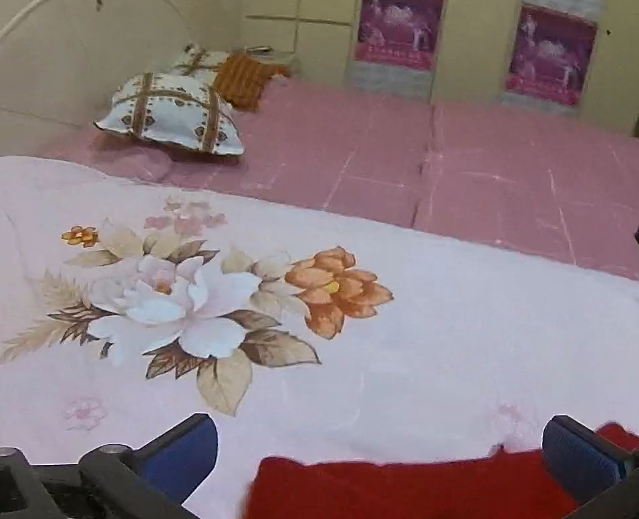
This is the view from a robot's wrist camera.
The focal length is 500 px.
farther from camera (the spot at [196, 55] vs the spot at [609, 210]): the spot at [196, 55]
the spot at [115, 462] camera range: 0.089 meters
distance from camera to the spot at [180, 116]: 1.149 meters
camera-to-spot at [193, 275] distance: 0.322 meters
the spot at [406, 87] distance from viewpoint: 2.312 meters
